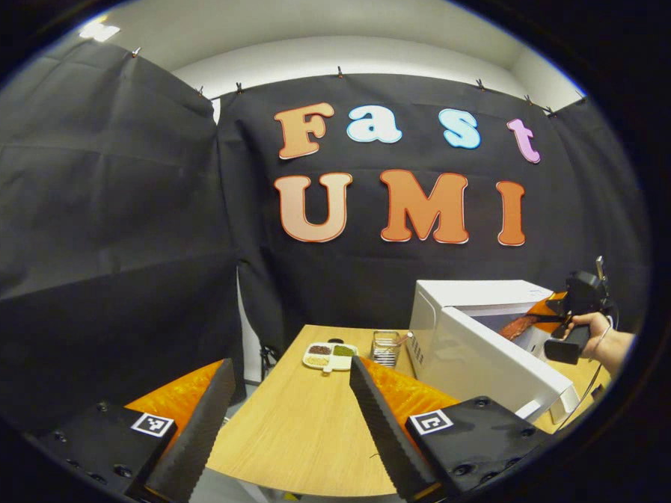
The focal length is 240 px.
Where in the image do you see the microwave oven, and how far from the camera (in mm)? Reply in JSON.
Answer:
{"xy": [467, 300], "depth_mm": 485}

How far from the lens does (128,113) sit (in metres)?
0.462

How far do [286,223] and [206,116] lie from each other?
80.8cm

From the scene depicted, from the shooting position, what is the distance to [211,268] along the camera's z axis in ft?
2.886

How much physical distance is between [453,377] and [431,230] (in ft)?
2.207

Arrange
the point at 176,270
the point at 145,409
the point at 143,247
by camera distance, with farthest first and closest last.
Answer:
the point at 176,270
the point at 143,247
the point at 145,409

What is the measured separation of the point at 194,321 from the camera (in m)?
0.751

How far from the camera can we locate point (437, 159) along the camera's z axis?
88.8 centimetres

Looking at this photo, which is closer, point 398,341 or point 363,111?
point 398,341

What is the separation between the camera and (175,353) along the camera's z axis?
626 mm

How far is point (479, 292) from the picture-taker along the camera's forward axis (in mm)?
547

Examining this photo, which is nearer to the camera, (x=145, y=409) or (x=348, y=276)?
(x=145, y=409)

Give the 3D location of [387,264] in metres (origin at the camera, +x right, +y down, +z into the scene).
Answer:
(0.214, 0.060, 0.955)

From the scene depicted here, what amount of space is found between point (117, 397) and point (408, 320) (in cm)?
113.7

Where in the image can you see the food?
(517,328)

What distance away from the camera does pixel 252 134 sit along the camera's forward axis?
3.290ft

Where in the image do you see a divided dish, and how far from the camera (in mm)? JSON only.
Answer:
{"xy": [330, 354], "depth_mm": 642}

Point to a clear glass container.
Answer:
(386, 347)

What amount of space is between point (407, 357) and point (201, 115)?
1.499 m

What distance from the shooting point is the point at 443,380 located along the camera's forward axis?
400 millimetres

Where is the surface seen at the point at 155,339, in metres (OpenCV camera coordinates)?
(-0.562, 0.324, 0.554)
